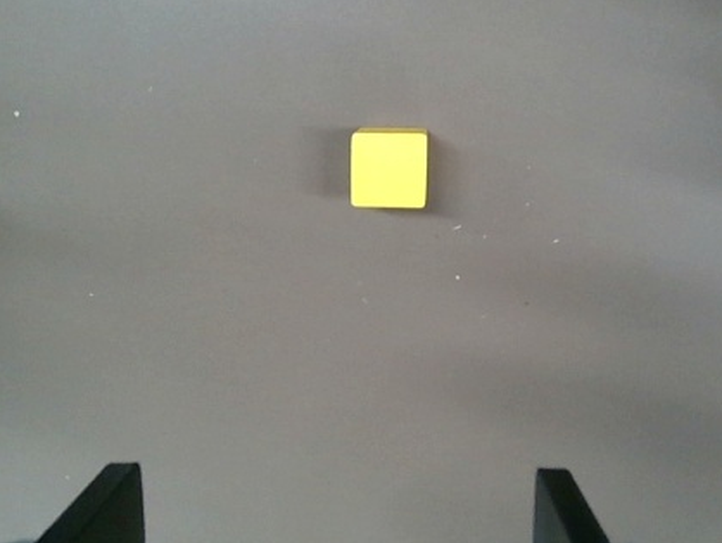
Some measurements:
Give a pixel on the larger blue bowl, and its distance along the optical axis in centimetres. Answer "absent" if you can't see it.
absent

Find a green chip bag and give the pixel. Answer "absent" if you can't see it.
absent

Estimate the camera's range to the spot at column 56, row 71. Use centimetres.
49.5 cm.

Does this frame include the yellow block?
Yes.

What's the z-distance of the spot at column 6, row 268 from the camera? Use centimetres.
54.5 cm.

